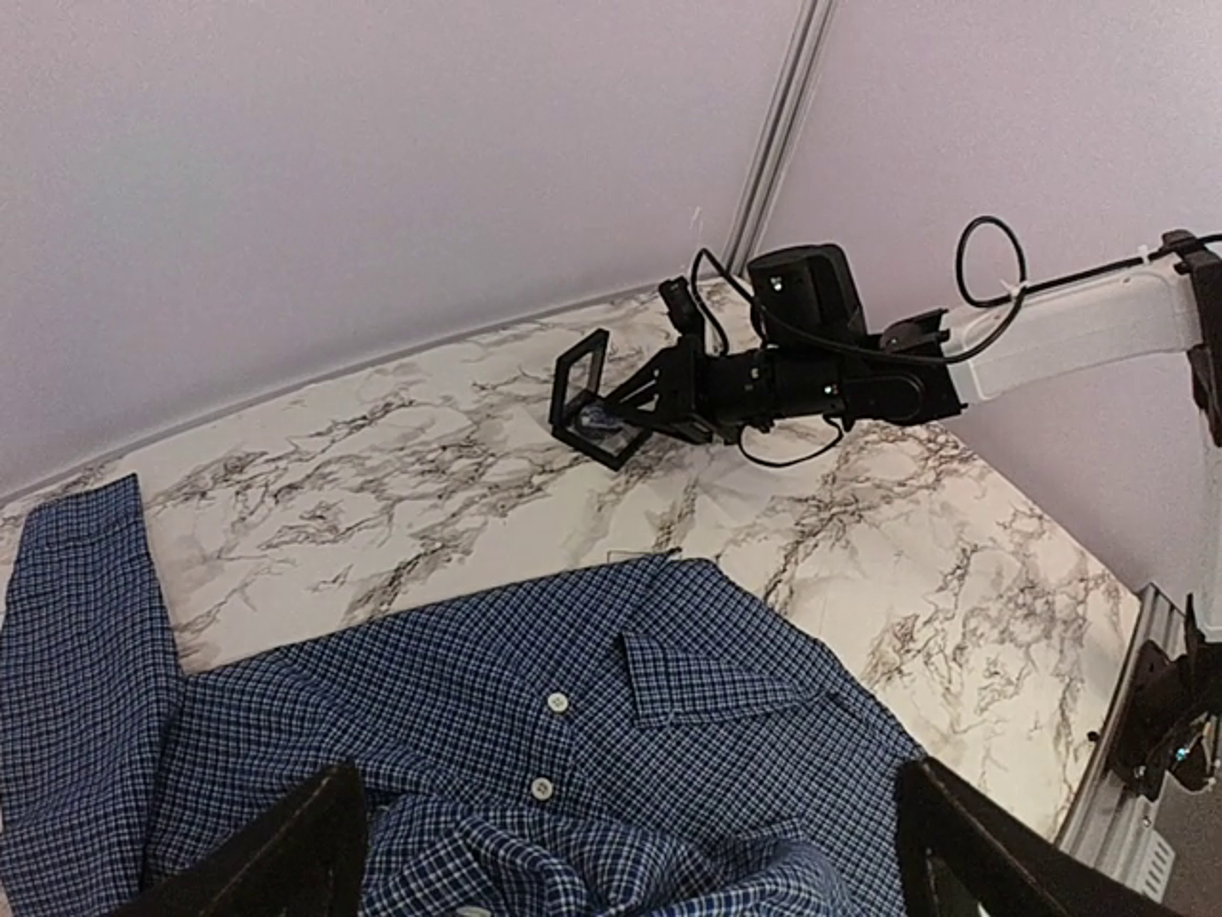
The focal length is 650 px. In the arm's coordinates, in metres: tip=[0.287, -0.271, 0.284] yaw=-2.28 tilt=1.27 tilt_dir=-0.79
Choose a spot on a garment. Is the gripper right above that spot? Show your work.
Garment: pixel (604, 740)
Where the gripper would land: (553, 902)
Gap right in the image ≈ 0.045 m
Gap up in the image ≈ 0.128 m
Image right, in the arm's axes = (cos(yaw), sin(yaw)) = (cos(-2.28), sin(-2.28)) = (-0.651, -0.759)
Image up, in the arm's axes = (-sin(yaw), cos(yaw)) = (0.759, -0.651)
Move = gap right · image right + gap up · image up = 0.045 · (-0.651, -0.759) + 0.128 · (0.759, -0.651) = (0.068, -0.117) m
Target = tip + move = (0.287, -0.271) + (0.068, -0.117) = (0.355, -0.388) m
Distance to move = √(0.068² + (-0.117)²) = 0.135 m
Lined up (within 0.02 m)? 0.135 ≥ 0.02, so no
